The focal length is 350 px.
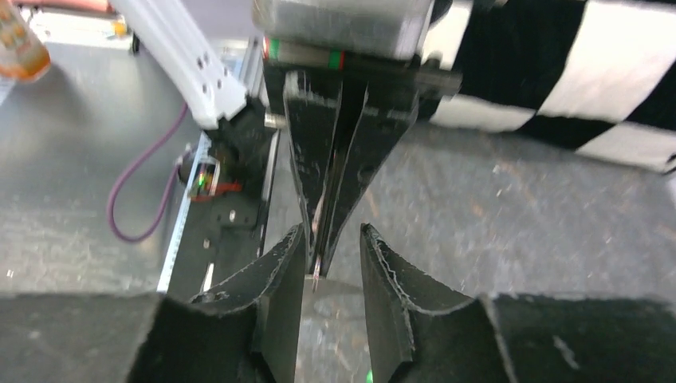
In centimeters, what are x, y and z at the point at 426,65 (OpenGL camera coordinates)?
(3.6, 5.1, -13.6)

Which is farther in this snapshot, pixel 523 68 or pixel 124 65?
pixel 124 65

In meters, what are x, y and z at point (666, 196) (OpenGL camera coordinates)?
(0.583, -0.007, -0.605)

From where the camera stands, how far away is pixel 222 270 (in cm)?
47.4

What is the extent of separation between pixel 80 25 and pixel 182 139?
362mm

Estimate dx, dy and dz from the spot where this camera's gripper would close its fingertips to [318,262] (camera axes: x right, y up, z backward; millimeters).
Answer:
(-8, -22, -44)

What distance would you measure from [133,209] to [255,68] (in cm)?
34.0

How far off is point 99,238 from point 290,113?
476 millimetres

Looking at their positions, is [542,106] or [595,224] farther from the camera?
[595,224]

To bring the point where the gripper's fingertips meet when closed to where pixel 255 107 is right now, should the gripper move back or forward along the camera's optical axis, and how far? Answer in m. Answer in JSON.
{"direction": "forward", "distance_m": 0.286}

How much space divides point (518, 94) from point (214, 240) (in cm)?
48.8

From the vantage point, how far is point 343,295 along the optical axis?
47.5 cm

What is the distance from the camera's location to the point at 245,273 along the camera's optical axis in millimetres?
92

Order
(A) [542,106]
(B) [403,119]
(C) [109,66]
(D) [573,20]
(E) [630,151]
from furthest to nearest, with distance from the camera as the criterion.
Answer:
(C) [109,66]
(E) [630,151]
(A) [542,106]
(D) [573,20]
(B) [403,119]

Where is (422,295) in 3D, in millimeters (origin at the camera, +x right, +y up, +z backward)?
(19, -22, -74)

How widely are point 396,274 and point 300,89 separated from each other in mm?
75

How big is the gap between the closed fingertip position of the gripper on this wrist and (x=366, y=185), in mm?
31

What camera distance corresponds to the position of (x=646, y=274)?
20.86 inches

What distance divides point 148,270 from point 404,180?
403 mm

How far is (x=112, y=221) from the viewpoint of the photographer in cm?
49.0

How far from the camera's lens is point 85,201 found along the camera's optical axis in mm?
504

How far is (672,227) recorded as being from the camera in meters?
0.58

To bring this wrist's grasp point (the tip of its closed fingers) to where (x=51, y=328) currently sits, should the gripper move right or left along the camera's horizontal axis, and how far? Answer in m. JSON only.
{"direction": "left", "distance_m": 0.025}

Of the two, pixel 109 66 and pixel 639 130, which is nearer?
pixel 639 130

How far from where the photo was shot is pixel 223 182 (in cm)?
52.6

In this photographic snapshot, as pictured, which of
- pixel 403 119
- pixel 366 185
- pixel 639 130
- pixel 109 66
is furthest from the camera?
pixel 109 66

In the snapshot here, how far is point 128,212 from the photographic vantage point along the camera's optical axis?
0.50 metres
